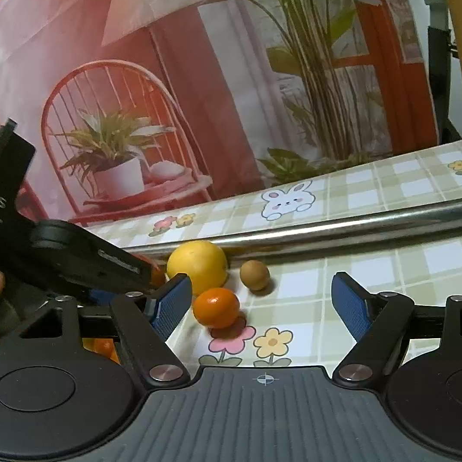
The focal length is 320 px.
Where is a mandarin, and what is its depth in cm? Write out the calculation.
Pixel: (216, 307)
Endpoints: (208, 289), (225, 328)
Size in the image = sqrt((225 - 208)^2 + (328 - 289)^2) = 43 px
Real size: about 3.5 cm
Distance = focal length * real size / size in the image = 320 * 3.5 / 43 = 26.0 cm
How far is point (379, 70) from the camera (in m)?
0.538
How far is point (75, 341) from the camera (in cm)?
6.2
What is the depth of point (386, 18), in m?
0.489
